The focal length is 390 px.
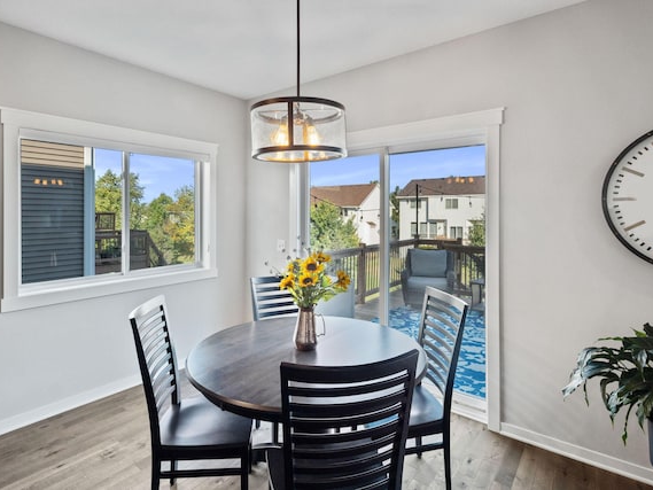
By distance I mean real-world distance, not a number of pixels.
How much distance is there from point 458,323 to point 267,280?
4.90 ft

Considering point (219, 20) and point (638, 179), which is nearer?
point (638, 179)

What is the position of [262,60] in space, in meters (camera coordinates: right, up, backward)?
(-0.51, 1.47, -3.10)

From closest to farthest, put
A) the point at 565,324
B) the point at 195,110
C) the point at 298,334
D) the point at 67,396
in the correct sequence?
the point at 298,334
the point at 565,324
the point at 67,396
the point at 195,110

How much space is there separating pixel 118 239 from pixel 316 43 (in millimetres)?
2248

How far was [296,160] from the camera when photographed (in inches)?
84.0

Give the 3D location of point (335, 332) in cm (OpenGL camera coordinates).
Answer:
(5, -50, -225)

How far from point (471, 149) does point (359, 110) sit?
980 millimetres

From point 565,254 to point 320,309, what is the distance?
196cm

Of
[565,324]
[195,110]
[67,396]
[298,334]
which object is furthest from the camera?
[195,110]

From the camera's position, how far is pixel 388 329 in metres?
2.29

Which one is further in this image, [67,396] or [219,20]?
[67,396]

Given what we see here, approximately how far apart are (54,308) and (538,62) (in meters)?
3.70

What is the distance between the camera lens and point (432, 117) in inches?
112

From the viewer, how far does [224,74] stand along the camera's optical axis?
11.2ft

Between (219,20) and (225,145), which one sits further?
(225,145)

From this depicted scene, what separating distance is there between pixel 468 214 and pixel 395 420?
6.28 ft

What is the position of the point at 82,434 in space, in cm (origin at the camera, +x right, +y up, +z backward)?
(-161, -125, -261)

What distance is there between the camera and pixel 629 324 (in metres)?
2.14

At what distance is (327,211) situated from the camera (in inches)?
145

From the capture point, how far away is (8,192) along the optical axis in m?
2.63

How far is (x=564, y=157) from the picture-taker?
2.31m

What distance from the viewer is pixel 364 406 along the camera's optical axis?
126 cm
